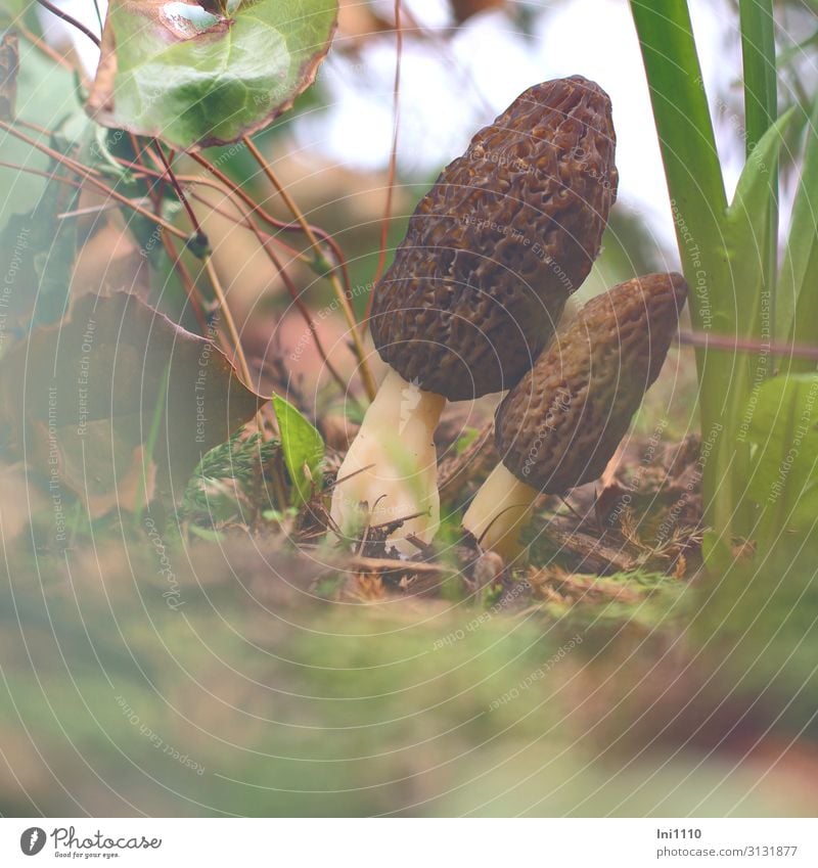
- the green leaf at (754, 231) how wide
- Roughly 0.9 cm.
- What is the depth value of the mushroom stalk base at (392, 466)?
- Depth: 23.2 cm.
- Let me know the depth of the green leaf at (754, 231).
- Approximately 23.9 cm.
